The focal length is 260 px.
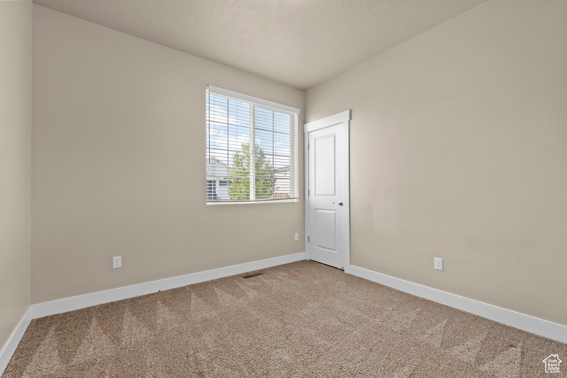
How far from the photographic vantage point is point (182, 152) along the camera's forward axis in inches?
121

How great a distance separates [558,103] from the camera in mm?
1925

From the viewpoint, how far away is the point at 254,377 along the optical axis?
1.51 metres

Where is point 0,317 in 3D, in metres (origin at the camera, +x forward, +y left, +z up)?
(1.59, 1.70, -0.78)

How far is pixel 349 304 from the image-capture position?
99.3 inches

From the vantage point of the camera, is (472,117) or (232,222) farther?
(232,222)

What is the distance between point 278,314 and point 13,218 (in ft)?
6.85

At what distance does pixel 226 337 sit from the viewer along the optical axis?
195 cm

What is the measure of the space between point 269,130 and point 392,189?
6.19 ft

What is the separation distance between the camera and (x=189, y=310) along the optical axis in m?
2.39

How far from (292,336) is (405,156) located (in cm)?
215

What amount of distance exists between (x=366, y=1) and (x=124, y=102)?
97.8 inches

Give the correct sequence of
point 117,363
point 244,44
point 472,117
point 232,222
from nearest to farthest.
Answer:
point 117,363
point 472,117
point 244,44
point 232,222

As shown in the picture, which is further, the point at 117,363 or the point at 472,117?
the point at 472,117

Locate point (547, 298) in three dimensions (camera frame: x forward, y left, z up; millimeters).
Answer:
(1971, -1972, -818)

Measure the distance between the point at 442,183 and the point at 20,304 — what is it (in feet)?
12.2

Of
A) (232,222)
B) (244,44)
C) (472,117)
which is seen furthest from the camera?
(232,222)

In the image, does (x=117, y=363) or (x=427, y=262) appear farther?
(x=427, y=262)

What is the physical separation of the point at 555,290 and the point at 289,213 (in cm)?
285

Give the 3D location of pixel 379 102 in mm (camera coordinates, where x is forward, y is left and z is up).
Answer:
(3160, -1143, 1033)

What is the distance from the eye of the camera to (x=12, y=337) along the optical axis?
5.98 ft

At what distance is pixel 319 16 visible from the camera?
8.00 feet

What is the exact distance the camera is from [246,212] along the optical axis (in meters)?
3.58
